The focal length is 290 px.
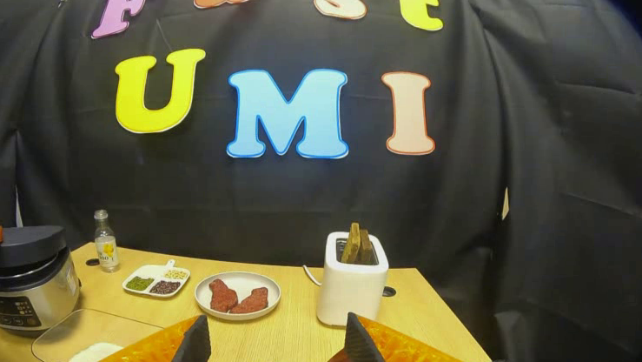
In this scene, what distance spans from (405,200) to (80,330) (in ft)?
3.07

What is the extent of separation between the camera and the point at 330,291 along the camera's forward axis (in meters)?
0.48

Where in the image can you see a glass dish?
(66, 333)

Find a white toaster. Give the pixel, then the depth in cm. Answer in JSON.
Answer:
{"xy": [353, 281], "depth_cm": 46.5}

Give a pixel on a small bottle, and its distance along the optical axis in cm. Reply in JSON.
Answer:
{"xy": [105, 240], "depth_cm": 56.6}

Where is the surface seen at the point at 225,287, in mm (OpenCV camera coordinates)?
(-220, 284, 583)

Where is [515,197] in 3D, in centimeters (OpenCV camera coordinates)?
(63.3, 4.2, 73.3)

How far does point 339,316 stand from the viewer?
478 millimetres

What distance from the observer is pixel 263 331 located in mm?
453

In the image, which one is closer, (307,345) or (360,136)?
(307,345)

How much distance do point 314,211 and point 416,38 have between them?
76.6 cm

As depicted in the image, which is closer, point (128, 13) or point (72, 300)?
point (72, 300)

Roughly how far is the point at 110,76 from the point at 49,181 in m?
0.51

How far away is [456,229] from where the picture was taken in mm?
844

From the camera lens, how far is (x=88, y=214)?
0.72 metres

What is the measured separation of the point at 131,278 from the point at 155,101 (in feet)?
1.99

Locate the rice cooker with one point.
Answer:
(23, 281)

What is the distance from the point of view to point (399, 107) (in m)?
0.82

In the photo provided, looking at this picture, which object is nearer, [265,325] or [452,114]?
[265,325]

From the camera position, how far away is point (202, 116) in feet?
2.48

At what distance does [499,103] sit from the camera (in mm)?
819
